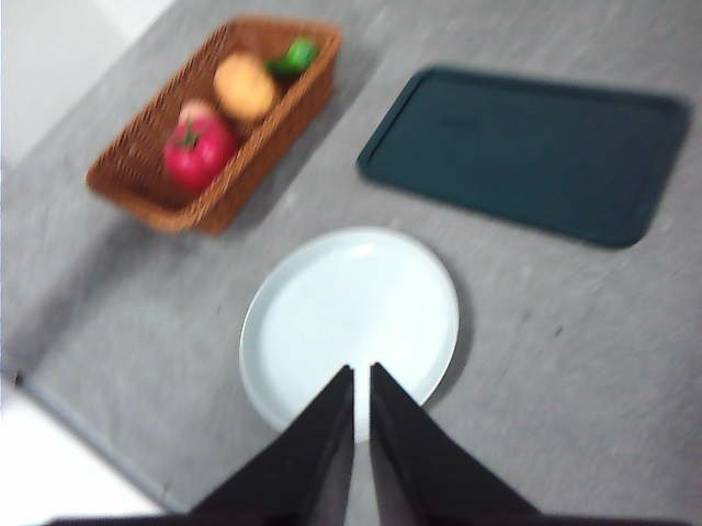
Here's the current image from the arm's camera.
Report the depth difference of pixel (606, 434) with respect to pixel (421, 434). 23.5 centimeters
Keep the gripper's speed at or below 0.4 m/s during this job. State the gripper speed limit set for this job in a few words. 0.4 m/s
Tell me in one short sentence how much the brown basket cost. I can't tell the basket's price from a photo.
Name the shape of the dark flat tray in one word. Rectangular
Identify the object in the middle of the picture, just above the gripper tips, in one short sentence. It is a white plate.
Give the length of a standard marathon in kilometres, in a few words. About 42.2 kilometres
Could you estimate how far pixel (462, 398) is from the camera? 36.1 centimeters
